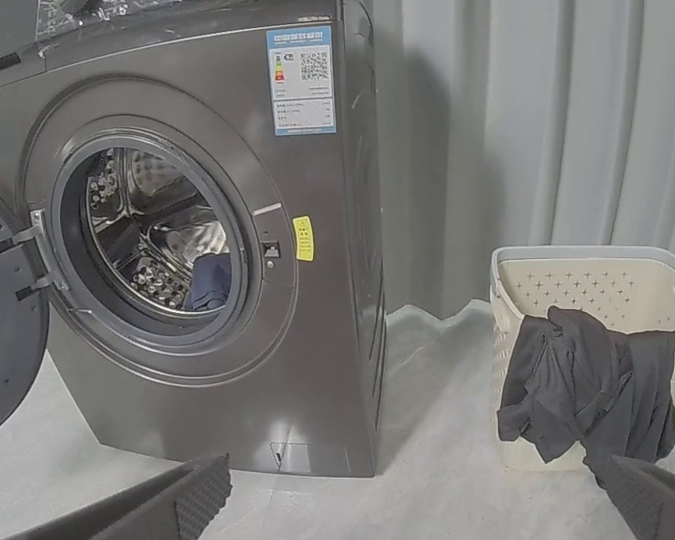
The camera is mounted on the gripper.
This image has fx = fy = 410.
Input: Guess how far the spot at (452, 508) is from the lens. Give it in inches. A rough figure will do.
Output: Around 24in
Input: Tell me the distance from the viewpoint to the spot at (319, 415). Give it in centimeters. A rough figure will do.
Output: Around 61cm
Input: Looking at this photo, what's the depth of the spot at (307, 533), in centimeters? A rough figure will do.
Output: Around 61cm
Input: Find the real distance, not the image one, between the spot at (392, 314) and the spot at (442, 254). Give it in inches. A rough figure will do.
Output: Around 10in
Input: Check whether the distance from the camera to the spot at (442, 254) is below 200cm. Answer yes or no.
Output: Yes
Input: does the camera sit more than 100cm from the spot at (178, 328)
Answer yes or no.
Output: No
